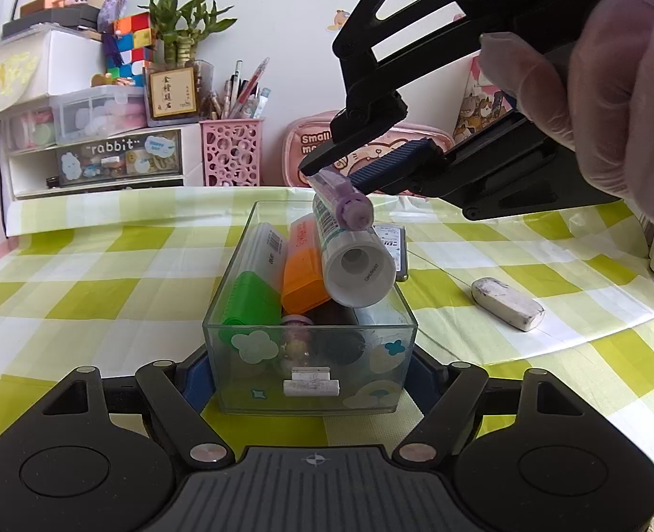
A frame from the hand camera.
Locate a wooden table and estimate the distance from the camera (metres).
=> I don't see any wooden table in this image.
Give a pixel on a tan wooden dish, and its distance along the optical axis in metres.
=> I can't find the tan wooden dish in this picture.
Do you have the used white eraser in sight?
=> yes
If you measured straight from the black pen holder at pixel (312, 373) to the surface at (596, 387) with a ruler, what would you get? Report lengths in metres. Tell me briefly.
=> I don't see the black pen holder anywhere in the frame.
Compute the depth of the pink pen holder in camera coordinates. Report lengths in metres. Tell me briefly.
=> The pink pen holder sits about 0.405 meters away.
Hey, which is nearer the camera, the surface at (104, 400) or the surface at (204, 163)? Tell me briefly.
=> That's the surface at (104, 400).
